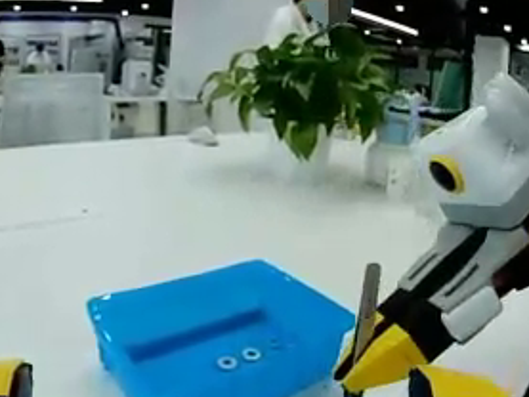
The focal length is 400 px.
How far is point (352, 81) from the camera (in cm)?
73.6
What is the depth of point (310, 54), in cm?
75.0
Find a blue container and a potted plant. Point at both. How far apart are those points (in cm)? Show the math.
Blue container: pixel (205, 350), depth ≈ 30.9 cm
Potted plant: pixel (314, 83), depth ≈ 73.2 cm
Offset across the image ≈ 36.7 cm
Depth offset = 73.2 - 30.9 = 42.3 cm
Distance = √(offset across the image² + depth offset²) = √(36.7² + 42.3²) = 56.0 cm
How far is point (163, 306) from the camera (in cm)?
30.9
